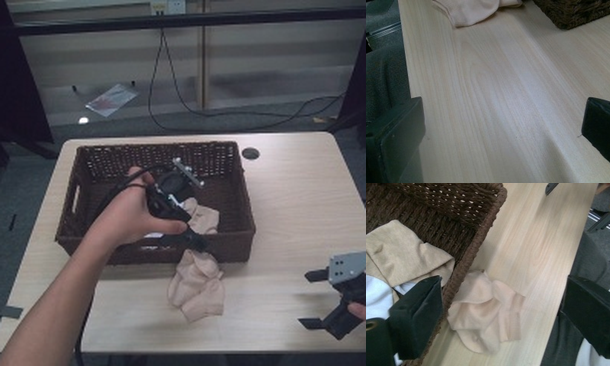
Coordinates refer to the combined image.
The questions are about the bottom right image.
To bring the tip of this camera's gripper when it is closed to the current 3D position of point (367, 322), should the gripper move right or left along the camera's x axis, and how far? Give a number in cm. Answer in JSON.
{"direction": "left", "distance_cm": 5.4}

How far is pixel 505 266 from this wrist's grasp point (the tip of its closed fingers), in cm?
17.1

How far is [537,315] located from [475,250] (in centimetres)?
18.2

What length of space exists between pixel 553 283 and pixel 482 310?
0.150 metres

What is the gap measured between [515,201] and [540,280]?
155 millimetres

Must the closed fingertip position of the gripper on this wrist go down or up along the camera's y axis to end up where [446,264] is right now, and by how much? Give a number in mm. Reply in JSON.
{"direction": "up", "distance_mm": 22}

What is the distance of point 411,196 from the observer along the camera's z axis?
0.252m

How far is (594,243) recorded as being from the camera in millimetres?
421

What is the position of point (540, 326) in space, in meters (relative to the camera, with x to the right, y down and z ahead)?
(0.087, 0.087, 0.275)

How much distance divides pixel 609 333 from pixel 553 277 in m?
0.245

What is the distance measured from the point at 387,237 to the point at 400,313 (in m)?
0.198

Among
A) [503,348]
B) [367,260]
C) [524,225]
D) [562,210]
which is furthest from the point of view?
[562,210]

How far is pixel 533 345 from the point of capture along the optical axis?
0.872ft

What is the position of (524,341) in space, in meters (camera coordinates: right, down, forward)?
(0.059, 0.108, 0.264)

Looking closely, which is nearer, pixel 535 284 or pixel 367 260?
pixel 367 260

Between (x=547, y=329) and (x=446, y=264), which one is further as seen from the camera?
(x=547, y=329)

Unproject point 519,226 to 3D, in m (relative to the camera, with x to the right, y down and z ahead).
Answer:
(0.058, -0.089, 0.304)

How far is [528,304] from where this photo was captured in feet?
0.914

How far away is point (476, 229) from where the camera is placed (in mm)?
262

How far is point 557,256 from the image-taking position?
311 mm

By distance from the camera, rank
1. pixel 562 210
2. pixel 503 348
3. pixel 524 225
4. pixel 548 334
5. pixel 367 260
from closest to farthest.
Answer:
pixel 367 260 < pixel 503 348 < pixel 548 334 < pixel 524 225 < pixel 562 210

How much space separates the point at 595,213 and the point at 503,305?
1.213 meters

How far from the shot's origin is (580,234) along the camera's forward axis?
0.334m

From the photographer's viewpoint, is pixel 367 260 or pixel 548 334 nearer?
pixel 367 260

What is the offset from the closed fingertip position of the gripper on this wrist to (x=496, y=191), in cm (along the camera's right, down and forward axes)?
(-0.1, -9.3, 5.7)

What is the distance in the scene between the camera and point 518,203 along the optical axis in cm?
31.4

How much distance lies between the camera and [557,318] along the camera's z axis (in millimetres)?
376
